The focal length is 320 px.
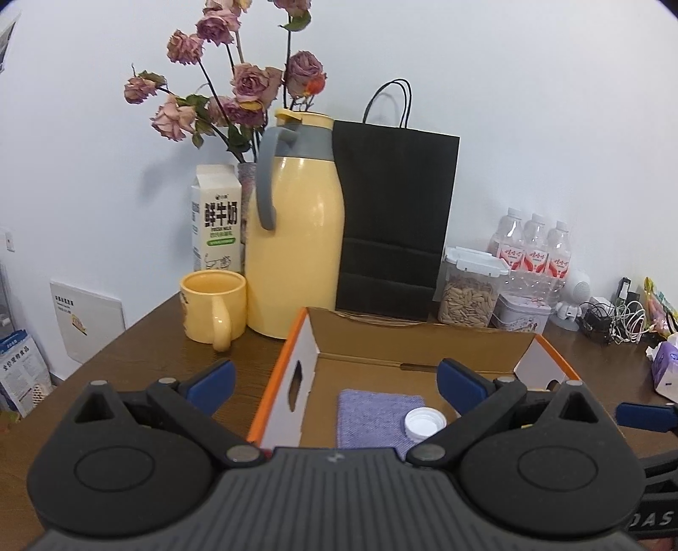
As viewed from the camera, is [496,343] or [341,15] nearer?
[496,343]

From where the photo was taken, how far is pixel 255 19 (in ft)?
1.639

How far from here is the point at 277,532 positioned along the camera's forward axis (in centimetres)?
3.8

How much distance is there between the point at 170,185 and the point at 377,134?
1.615 feet

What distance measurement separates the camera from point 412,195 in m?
0.495

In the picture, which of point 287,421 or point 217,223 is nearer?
point 287,421

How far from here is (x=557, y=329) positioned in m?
0.566

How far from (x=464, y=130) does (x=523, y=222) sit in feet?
0.751

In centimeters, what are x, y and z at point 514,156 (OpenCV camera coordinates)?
(36.6, -26.2, 54.1)

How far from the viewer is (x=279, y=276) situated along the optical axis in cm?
41.0

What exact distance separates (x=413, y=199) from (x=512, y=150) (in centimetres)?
27.7

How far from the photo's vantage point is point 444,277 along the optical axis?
1.856 ft

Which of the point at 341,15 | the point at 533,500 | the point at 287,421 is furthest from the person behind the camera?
the point at 341,15

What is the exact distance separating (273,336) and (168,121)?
35.7 cm

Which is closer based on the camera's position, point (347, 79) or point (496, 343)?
point (496, 343)

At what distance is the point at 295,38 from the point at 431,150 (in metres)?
0.386

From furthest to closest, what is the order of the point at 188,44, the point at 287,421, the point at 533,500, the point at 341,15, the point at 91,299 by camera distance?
the point at 91,299 > the point at 341,15 > the point at 188,44 > the point at 287,421 > the point at 533,500

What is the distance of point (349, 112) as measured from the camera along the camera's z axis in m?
0.558

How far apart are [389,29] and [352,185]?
1.201 ft

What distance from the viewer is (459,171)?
57.1 centimetres

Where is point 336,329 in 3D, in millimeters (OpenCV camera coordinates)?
(-1, 58, 393)

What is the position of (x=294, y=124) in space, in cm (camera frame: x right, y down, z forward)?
(-5.4, -20.3, 36.7)

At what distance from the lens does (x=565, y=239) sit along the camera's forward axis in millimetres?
547
